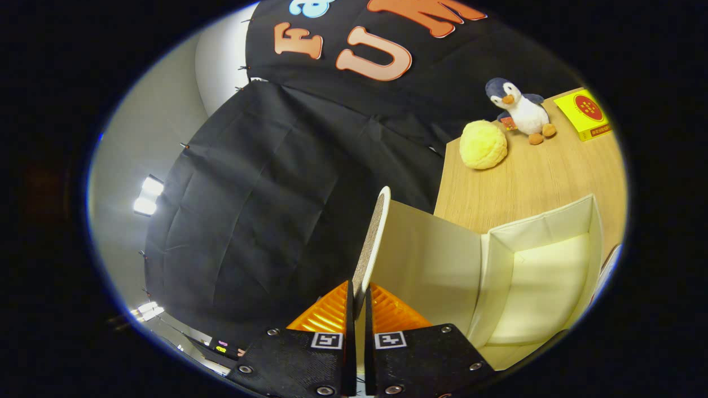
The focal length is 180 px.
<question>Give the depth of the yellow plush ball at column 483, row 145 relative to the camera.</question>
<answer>15.4 in</answer>
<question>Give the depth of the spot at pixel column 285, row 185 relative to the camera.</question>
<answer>34.9 in</answer>
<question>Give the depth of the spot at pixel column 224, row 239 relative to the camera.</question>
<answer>29.9 in</answer>
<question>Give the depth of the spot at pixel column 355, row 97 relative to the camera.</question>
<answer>34.3 in</answer>
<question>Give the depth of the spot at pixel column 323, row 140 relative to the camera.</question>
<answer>37.5 in</answer>
